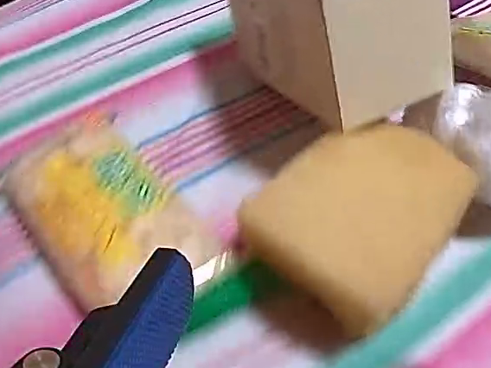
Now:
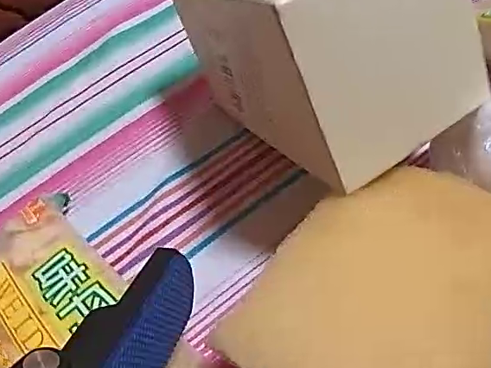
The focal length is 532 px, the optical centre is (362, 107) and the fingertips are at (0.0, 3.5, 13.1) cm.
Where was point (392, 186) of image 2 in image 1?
[375, 133]
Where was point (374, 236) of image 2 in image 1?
[357, 167]
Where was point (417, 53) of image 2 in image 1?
[407, 45]
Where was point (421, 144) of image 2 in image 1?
[399, 109]
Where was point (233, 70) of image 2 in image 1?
[268, 37]
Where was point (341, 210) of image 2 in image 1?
[337, 144]
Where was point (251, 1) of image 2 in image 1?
out of view
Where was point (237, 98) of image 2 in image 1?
[264, 60]
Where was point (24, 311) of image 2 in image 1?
[79, 192]
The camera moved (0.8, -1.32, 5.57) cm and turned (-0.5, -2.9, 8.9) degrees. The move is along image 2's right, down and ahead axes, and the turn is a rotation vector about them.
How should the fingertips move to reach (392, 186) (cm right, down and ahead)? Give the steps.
Match in image 1: (375, 133)
Lens distortion: small
Corrected for the turn = (375, 133) rotated by (0.5, 2.9, -8.9) degrees = (405, 124)
Disparity in y = 124 − 186 = -62 px
Pixels from centre = 124 − 107 = 17 px
Depth = (focal length × move down − pixels from centre × move ahead) / disparity = (532 × (-1.32) − 17 × 5.57) / (-62) = (-702.24 − 94.69) / (-62) = -796.93 / (-62) = 12.9 cm
Right of the camera = (x − centre x) × depth / focal length = (392 − 362) × 12.9 / 532 = 0.7 cm
Down from the camera = (y − centre y) × depth / focal length = (186 − 107) × 12.9 / 532 = 1.9 cm
From the fingertips = (right, down, depth) − fingertips = (0.7, 1.9, 12.9) − (0.0, 3.5, 13.1) = (0.7, -1.6, -0.2) cm
Between the fingers? maybe
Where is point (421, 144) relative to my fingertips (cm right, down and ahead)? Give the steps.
Match in image 1: (399, 109)
Lens distortion: small
Corrected for the turn = (399, 109) rotated by (0.5, 2.9, -8.9) degrees = (426, 97)
Disparity in y = 97 − 144 = -47 px
Pixels from centre = 97 − 107 = -10 px
Depth = (focal length × move down − pixels from centre × move ahead) / disparity = (532 × (-1.32) − (-10) × 5.57) / (-47) = (-702.24 − (-55.7)) / (-47) = -646.54 / (-47) = 13.8 cm
Right of the camera = (x − centre x) × depth / focal length = (421 − 362) × 13.8 / 532 = 1.5 cm
Down from the camera = (y − centre y) × depth / focal length = (144 − 107) × 13.8 / 532 = 1.0 cm
From the fingertips = (right, down, depth) − fingertips = (1.5, 1.0, 13.8) − (0.0, 3.5, 13.1) = (1.5, -2.5, 0.7) cm
Between the fingers? no
